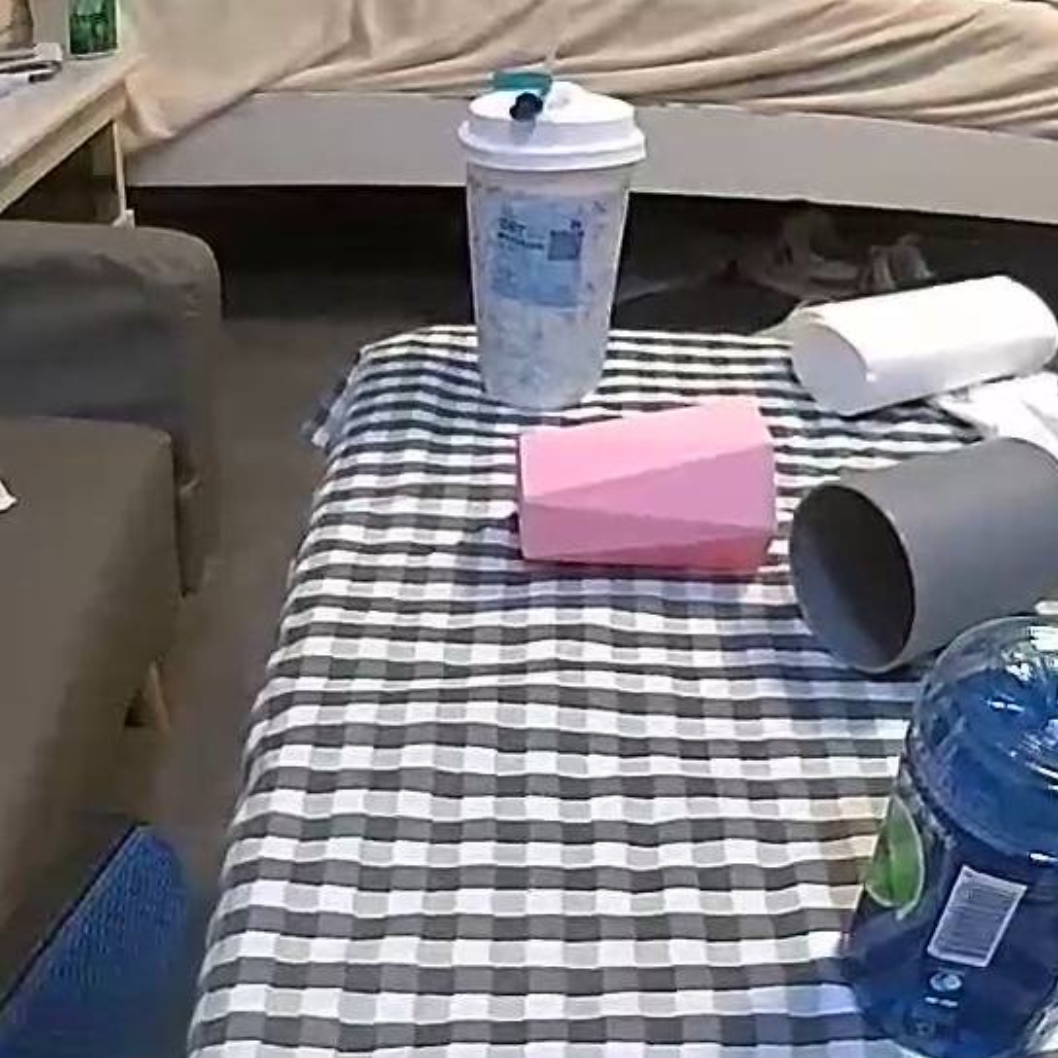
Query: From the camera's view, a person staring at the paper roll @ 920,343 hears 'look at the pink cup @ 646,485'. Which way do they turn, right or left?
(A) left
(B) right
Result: A
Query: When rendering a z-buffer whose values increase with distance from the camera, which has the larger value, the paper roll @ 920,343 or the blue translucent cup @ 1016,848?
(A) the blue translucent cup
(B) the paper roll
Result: B
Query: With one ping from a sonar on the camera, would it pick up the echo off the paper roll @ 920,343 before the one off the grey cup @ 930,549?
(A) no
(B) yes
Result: A
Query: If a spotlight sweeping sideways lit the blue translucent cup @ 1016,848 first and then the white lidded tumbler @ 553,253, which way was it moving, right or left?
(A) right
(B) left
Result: B
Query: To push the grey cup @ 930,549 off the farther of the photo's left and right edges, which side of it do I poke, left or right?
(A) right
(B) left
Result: A
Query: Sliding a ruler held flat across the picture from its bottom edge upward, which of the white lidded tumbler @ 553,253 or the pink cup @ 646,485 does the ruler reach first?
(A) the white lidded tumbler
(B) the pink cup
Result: B
